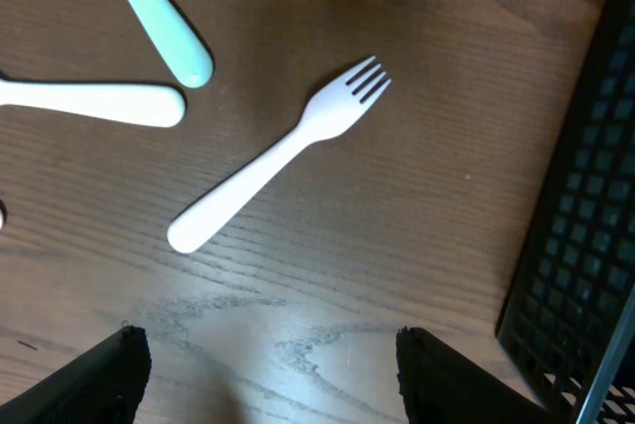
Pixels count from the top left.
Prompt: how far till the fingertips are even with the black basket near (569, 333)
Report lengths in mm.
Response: about 68 millimetres

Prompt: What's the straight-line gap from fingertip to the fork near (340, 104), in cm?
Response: about 15.2 centimetres

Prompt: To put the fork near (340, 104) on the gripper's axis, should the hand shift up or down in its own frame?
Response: up

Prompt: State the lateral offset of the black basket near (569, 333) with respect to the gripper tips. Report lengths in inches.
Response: 5.7 inches to the right

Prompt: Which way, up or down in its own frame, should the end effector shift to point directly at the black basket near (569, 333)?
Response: down

